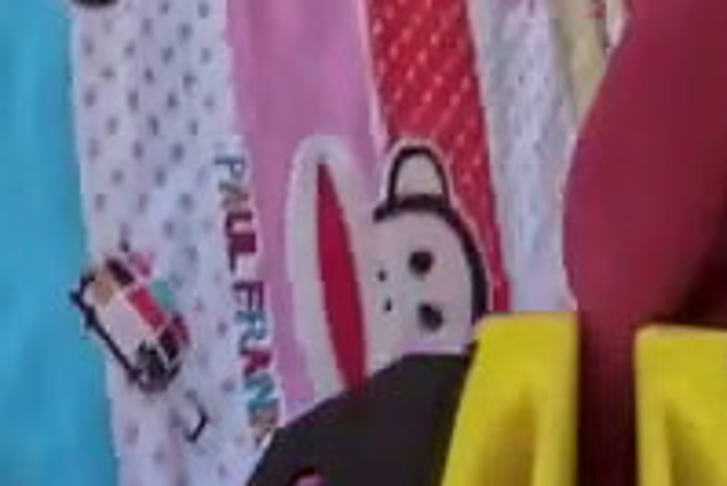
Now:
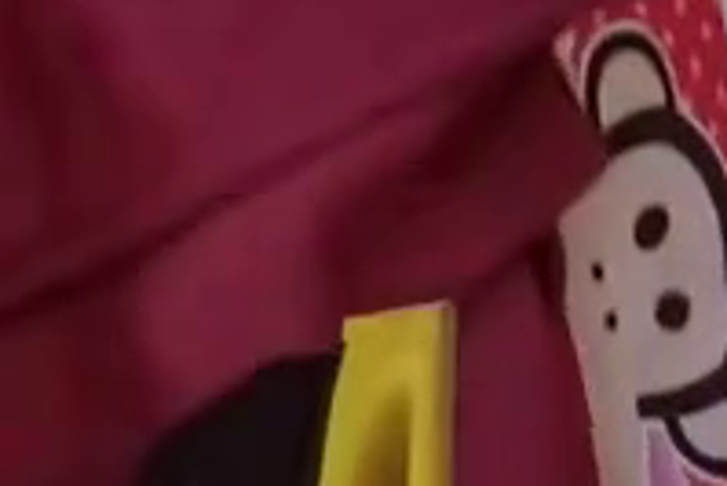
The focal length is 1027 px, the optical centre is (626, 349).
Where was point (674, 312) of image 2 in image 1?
[428, 311]
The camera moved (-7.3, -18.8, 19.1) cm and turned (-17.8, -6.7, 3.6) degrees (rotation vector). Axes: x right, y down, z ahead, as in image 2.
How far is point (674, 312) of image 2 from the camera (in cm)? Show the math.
In image 1: (428, 311)
Lens distortion: small
Corrected for the turn = (428, 311) rotated by (17.8, 6.7, -3.6) degrees = (531, -10)
Parallax in y = -10 − 312 = -322 px
Pixels from centre = -10 − 349 = -359 px
Depth = (focal length × move down − pixels from centre × move ahead) / parallax = (1027 × (-18.8) − (-359) × 19.1) / (-322) = (-19307.6 − (-6856.9)) / (-322) = -12450.7 / (-322) = 38.7 cm
